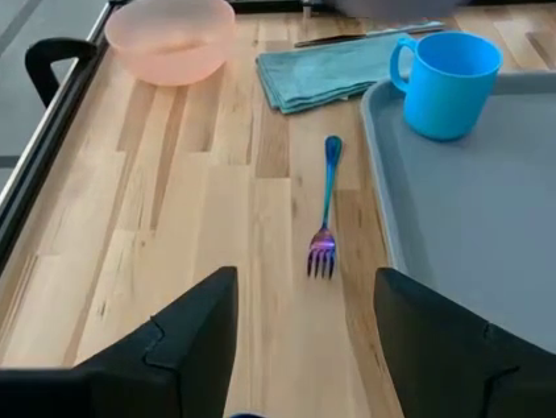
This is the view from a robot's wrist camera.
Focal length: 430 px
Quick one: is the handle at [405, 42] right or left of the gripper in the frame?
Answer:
Right
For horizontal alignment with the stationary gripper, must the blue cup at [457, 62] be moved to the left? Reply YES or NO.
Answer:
YES
